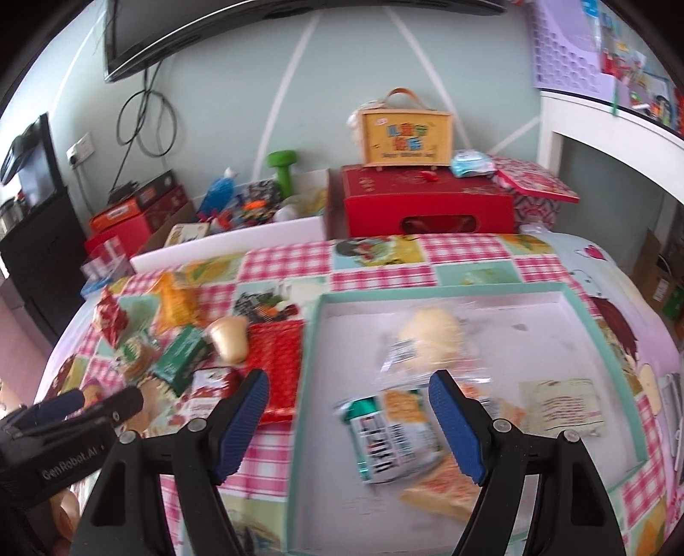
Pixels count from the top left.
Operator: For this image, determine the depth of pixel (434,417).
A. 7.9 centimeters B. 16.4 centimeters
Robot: B.
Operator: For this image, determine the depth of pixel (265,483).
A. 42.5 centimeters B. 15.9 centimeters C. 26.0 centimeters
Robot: B.
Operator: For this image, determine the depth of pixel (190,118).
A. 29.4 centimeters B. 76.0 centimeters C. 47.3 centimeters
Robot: C.
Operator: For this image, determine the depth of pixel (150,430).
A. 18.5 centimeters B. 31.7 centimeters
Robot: A.
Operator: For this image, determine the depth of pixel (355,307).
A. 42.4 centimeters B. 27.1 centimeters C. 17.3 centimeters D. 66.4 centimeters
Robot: B.
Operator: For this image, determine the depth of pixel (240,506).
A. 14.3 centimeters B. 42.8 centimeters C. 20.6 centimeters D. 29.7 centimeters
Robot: A.
